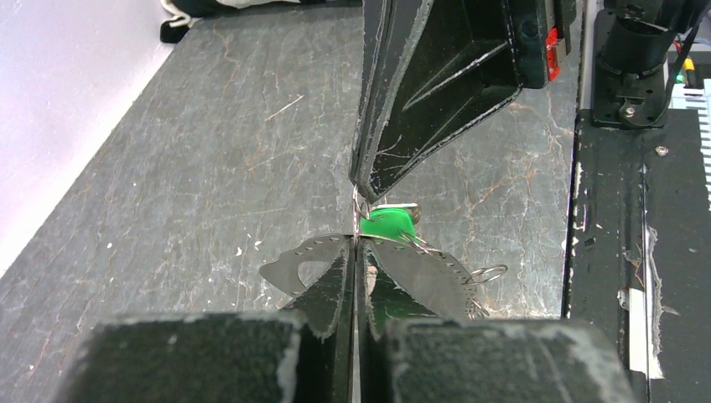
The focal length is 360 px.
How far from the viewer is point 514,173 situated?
15.96 inches

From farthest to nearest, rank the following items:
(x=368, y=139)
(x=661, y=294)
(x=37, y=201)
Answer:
(x=37, y=201) > (x=661, y=294) > (x=368, y=139)

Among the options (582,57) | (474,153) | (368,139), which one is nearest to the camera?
(368,139)

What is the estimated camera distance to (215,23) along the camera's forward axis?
0.715 meters

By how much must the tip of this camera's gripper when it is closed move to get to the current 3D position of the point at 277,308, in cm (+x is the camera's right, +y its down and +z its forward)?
(-8.9, 9.6, 24.1)

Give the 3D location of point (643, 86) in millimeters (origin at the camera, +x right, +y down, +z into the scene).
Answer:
(322, -132, 410)

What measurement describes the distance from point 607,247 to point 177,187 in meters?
0.531

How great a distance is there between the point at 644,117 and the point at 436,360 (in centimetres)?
48.2

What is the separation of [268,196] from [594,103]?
40.7cm

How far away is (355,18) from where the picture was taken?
2.019 ft

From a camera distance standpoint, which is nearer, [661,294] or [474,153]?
[661,294]

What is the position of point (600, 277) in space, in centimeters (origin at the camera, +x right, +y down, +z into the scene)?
(22.2, 6.9, 33.3)

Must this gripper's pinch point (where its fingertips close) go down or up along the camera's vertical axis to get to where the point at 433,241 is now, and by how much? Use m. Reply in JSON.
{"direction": "down", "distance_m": 0.023}

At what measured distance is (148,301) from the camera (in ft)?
1.418

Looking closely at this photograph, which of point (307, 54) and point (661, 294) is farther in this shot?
point (307, 54)

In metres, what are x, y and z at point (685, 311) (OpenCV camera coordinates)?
(0.274, 0.092, 0.303)

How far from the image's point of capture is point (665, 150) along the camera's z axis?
373 mm

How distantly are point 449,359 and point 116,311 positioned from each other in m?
0.519

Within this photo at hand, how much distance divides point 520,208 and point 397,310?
13.49 inches

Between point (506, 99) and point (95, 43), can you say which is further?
point (95, 43)

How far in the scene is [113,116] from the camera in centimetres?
63.5

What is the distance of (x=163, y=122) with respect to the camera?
595mm

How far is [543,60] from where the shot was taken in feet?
0.459

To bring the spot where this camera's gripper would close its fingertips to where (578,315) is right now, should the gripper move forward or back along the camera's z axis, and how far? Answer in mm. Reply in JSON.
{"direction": "forward", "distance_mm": 173}

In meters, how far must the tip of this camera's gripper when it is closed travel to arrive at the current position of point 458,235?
0.258

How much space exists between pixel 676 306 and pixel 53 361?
0.647 meters

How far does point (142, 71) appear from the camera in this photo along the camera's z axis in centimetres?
68.2
